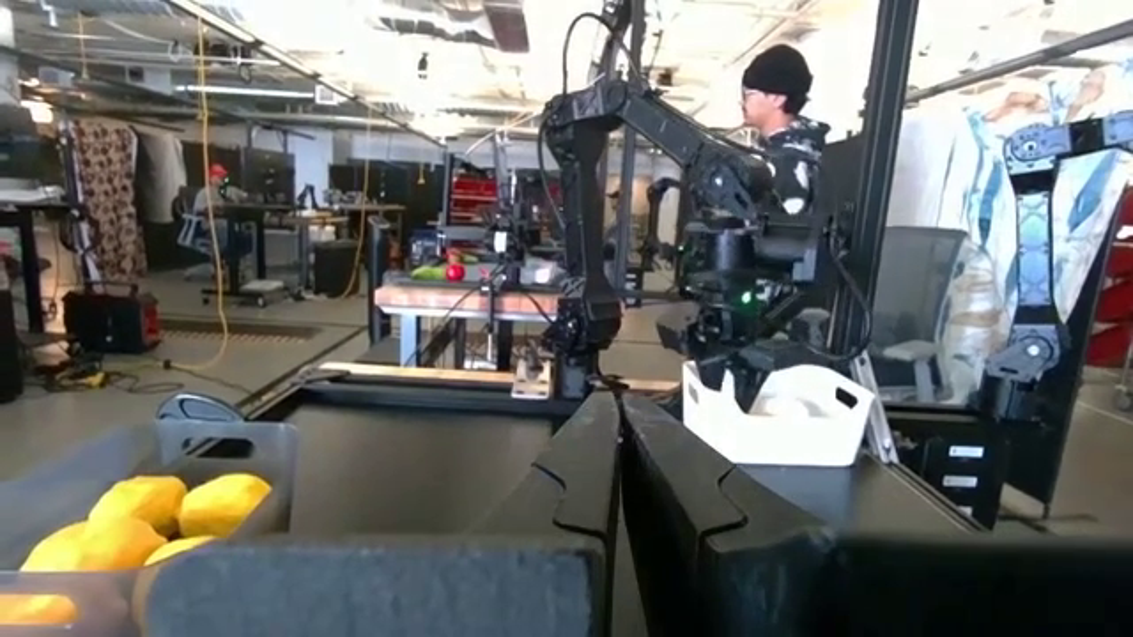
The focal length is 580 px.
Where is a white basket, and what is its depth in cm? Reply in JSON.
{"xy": [788, 439], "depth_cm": 62.2}
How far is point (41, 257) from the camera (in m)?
3.548
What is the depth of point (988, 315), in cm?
247.5
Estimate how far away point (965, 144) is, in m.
2.708
